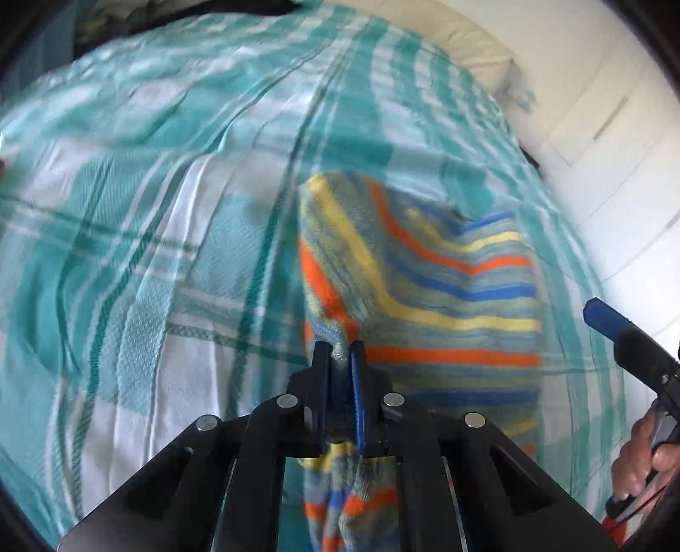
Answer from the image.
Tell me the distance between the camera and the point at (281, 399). 75 millimetres
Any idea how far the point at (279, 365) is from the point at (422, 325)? 83 millimetres
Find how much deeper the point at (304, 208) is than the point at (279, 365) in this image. 26 millimetres
